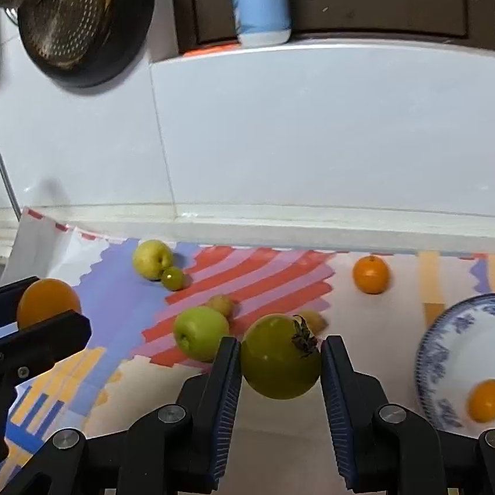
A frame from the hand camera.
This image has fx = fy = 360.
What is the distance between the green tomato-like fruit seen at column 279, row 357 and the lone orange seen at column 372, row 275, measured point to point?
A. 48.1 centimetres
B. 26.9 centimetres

B. 26.9 centimetres

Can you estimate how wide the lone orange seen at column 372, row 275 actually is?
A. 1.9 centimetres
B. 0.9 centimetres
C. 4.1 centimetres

C. 4.1 centimetres

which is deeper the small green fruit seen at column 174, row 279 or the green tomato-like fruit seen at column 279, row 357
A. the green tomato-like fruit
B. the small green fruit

B. the small green fruit

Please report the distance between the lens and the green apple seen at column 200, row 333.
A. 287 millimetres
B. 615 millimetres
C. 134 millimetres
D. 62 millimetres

A. 287 millimetres

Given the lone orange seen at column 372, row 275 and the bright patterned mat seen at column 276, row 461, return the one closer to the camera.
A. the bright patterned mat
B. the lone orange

A. the bright patterned mat

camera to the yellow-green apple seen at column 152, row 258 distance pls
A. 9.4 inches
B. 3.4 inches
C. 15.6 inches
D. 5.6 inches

C. 15.6 inches

